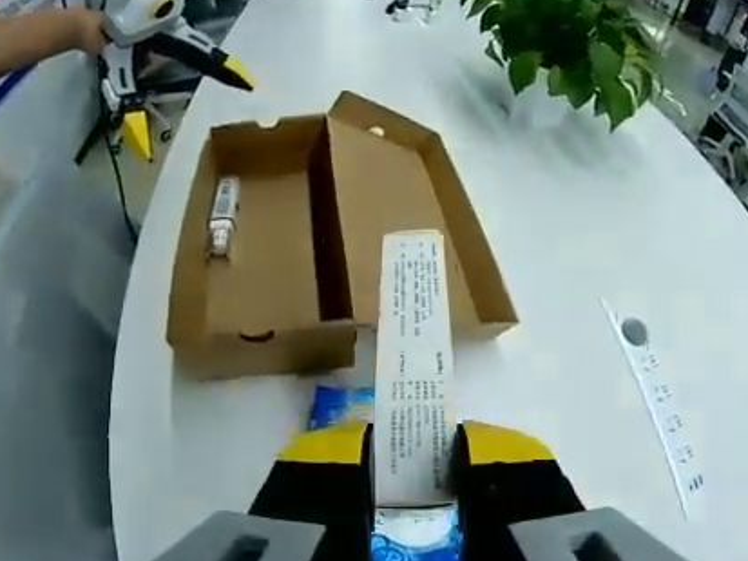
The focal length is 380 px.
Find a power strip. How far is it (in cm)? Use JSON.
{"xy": [660, 400], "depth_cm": 35.4}
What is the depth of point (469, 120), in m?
0.65
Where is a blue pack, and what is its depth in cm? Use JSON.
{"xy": [412, 554], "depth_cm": 22.0}
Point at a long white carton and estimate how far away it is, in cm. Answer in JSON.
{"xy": [417, 355], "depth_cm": 13.0}
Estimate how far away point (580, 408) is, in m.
0.34
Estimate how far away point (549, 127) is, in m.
0.68
